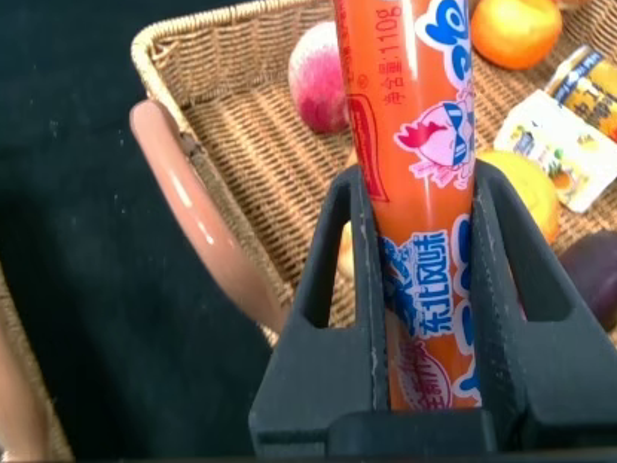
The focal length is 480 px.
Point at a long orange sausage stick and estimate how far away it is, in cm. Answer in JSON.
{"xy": [408, 91], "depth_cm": 9.5}
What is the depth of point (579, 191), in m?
0.324
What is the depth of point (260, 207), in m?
0.290
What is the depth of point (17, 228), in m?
0.273
